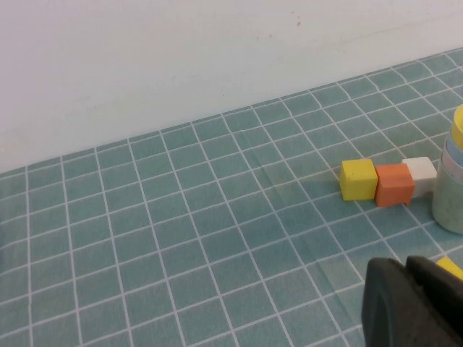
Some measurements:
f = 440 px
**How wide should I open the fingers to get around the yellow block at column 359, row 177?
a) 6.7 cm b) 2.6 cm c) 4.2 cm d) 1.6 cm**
c

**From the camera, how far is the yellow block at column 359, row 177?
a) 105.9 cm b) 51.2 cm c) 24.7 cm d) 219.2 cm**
b

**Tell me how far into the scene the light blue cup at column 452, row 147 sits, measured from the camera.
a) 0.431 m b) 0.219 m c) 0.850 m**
a

